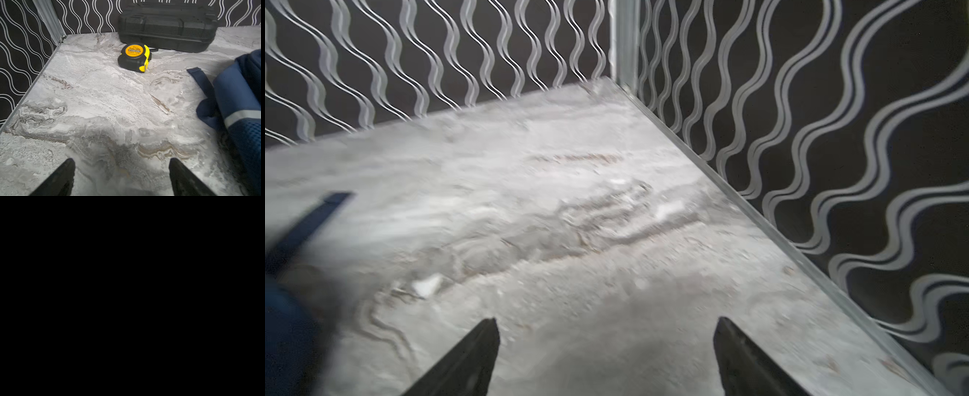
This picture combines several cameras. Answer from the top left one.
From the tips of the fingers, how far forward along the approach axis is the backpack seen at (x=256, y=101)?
8.1 centimeters.
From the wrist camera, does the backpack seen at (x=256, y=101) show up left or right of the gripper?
Right.
